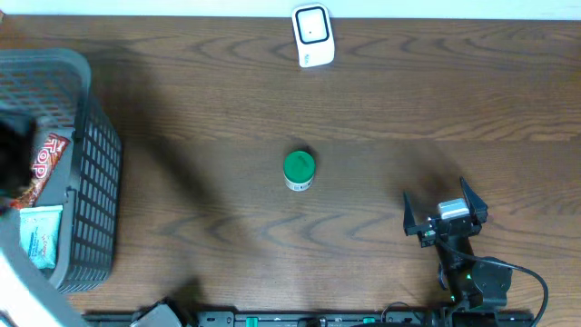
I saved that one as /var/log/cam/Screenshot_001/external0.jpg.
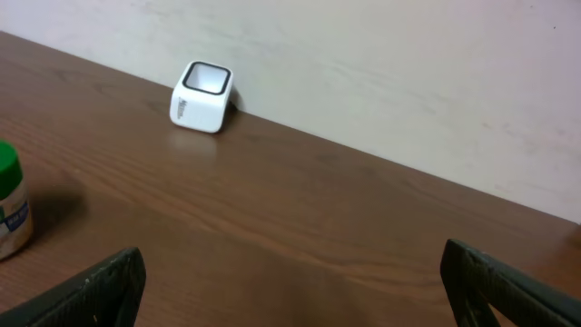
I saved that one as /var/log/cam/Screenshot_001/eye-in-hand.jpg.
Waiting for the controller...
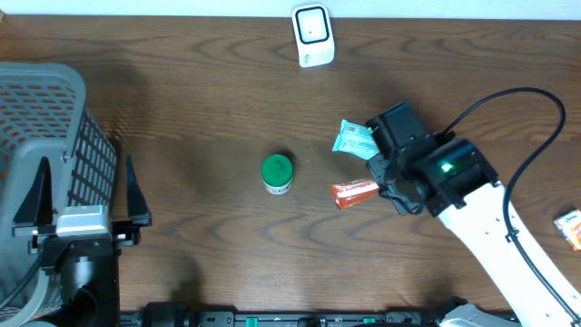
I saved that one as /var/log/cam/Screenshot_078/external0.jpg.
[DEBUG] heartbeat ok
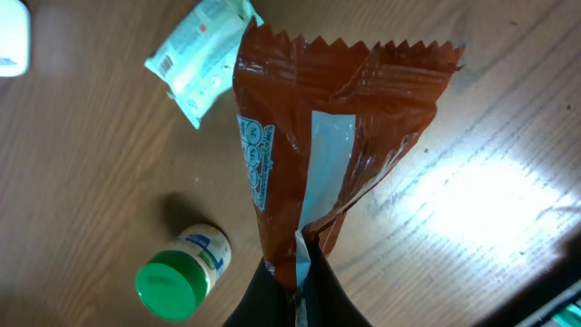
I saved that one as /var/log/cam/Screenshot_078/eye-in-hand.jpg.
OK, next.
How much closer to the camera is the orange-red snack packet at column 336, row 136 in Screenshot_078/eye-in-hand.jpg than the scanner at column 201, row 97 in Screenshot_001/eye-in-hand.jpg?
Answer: 409 millimeters
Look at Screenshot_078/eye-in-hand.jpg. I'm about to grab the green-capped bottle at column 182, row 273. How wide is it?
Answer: 61 millimeters
